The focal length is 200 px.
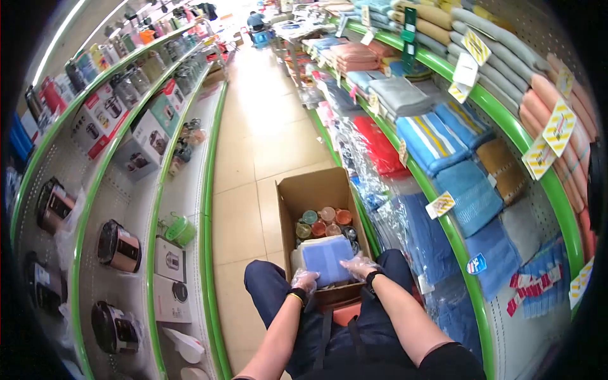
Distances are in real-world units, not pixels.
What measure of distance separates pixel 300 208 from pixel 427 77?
3.130 ft

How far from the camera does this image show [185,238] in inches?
40.94

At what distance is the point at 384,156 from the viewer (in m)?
0.823

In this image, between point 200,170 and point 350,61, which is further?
point 200,170

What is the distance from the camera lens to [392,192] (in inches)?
30.41

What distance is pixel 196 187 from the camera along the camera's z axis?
1.355 m

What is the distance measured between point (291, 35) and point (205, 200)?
1.501m

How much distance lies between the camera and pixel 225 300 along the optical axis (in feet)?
3.284

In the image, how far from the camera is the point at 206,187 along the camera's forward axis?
1.418 metres

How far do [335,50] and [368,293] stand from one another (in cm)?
99.5

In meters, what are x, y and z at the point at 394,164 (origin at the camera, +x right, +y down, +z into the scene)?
(0.391, -0.097, 0.788)

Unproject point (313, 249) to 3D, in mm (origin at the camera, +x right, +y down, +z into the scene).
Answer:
(33, 242, 728)

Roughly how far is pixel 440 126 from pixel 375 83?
0.905 feet

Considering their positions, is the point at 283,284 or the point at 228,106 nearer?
the point at 283,284

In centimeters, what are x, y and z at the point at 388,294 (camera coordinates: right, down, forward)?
(19.9, 25.8, 38.7)

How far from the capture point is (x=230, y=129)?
6.880 ft

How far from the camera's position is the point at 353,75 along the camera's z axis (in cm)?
73.6

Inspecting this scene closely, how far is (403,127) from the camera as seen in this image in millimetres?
499

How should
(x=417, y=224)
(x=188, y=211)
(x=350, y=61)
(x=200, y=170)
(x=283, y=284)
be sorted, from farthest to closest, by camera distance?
(x=200, y=170) > (x=188, y=211) > (x=350, y=61) > (x=417, y=224) > (x=283, y=284)

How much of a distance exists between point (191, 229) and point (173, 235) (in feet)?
0.592

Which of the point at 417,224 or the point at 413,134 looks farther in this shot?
the point at 417,224

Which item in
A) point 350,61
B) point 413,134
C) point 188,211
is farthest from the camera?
point 188,211

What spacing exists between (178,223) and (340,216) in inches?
40.06
